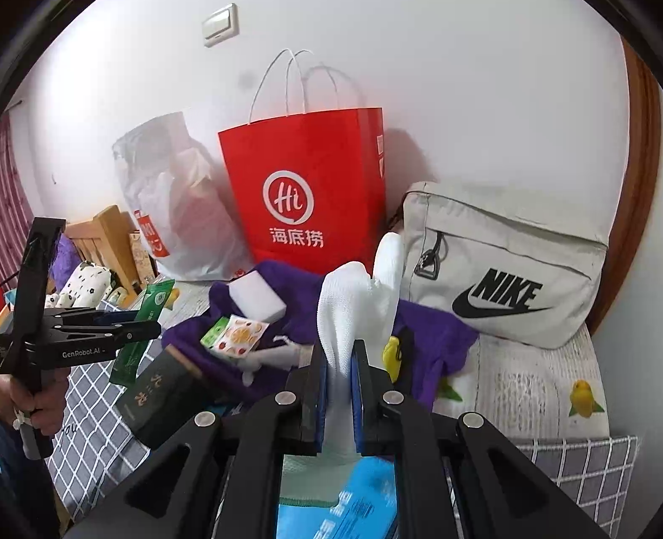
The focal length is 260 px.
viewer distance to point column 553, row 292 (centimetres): 24.6
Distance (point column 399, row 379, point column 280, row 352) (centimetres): 14.5
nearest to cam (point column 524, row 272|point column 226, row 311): point column 524, row 272
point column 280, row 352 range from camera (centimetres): 29.2
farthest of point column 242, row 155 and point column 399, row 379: point column 242, row 155
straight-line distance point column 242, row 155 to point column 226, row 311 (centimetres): 24.0
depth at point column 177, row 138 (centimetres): 33.6
